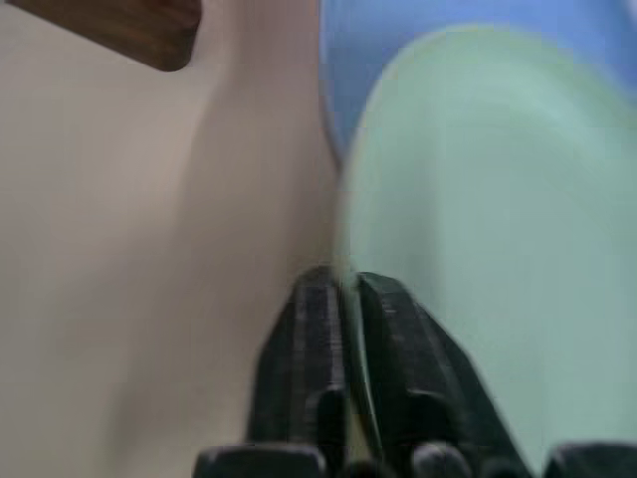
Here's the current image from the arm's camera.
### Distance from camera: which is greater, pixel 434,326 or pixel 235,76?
Seen from the camera, of pixel 434,326 and pixel 235,76 the further one is pixel 235,76.

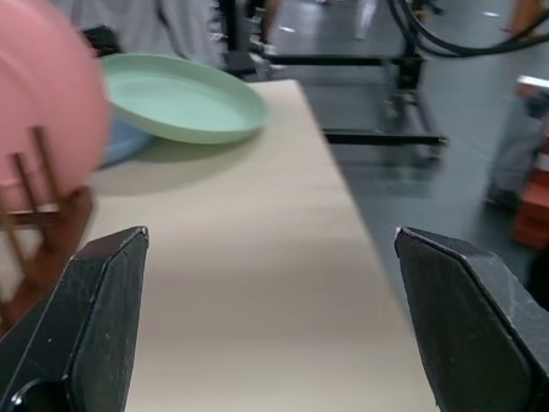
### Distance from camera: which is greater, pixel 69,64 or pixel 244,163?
Seen from the camera, of pixel 69,64 and pixel 244,163 the further one is pixel 244,163.

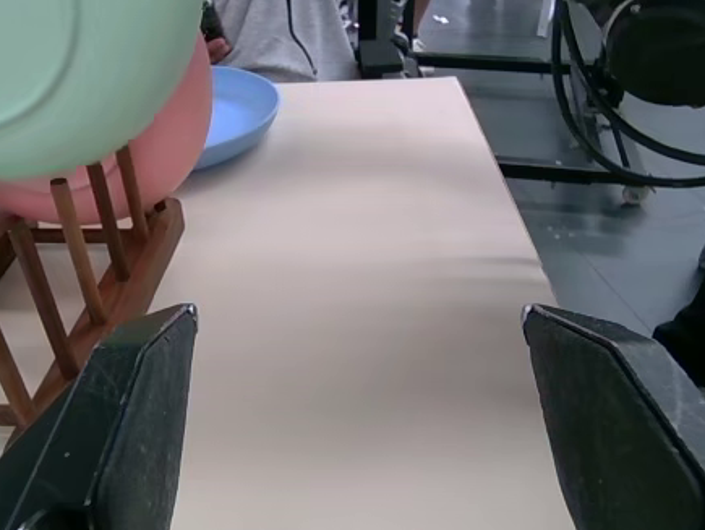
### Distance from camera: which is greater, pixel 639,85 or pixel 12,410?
Seen from the camera, of pixel 639,85 and pixel 12,410 the further one is pixel 639,85.

